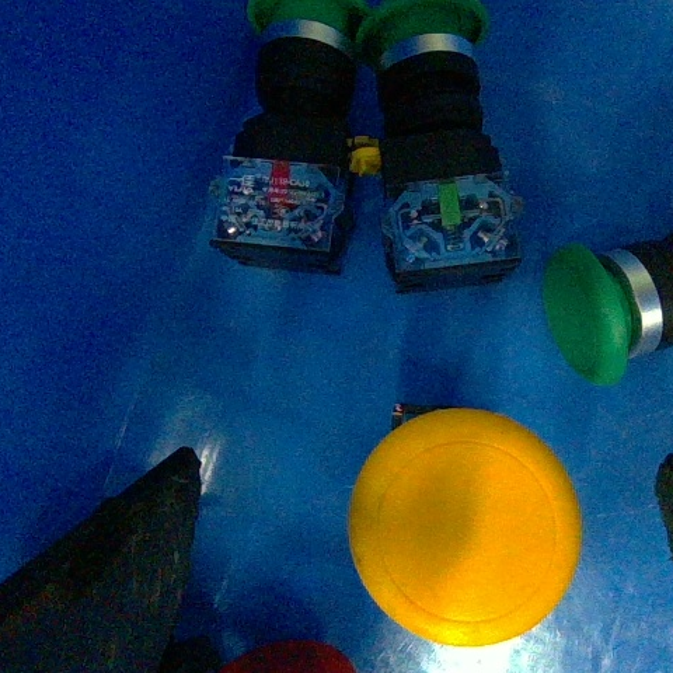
Q: How broad is the yellow button (cm)? Answer in JSON.
A: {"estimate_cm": 3.7}
Q: So how far away from us is the yellow button in this picture (cm)? Answer in JSON.
A: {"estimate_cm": 8.8}
